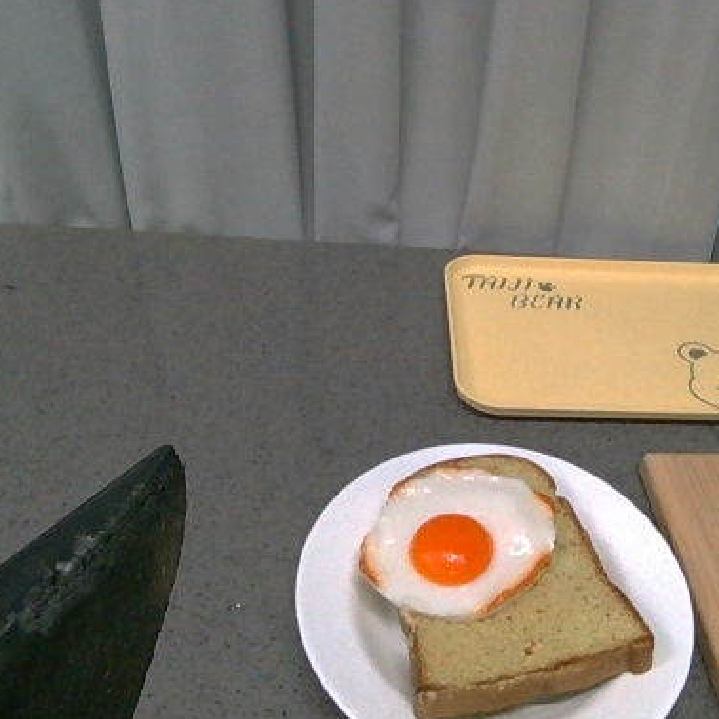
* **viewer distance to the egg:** 365 mm
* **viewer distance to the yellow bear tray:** 638 mm
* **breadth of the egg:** 87 mm
